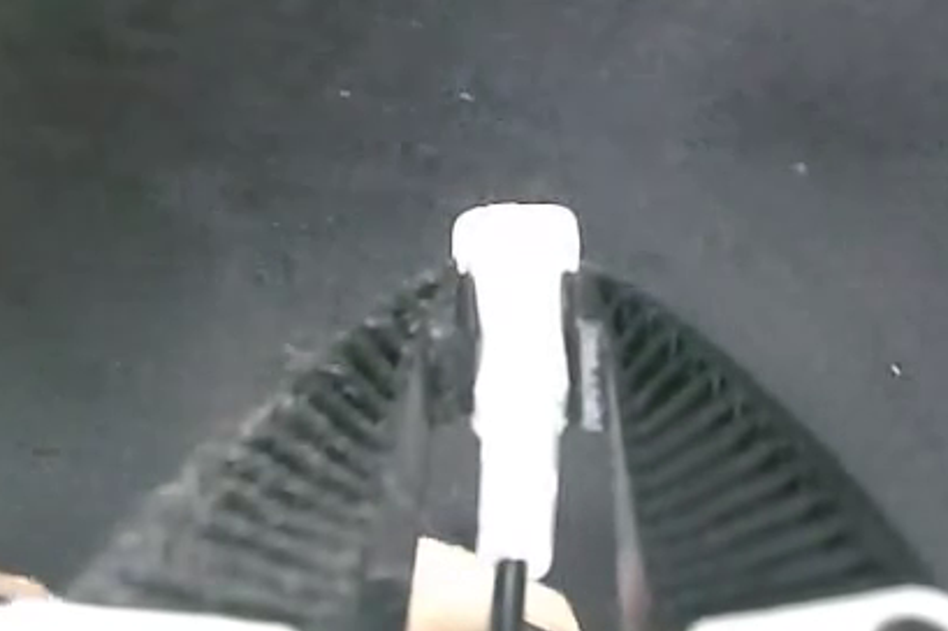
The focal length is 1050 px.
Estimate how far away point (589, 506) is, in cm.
21.3
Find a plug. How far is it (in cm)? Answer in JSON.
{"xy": [515, 397], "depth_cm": 12.1}
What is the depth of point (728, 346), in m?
0.201
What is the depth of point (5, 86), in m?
0.185
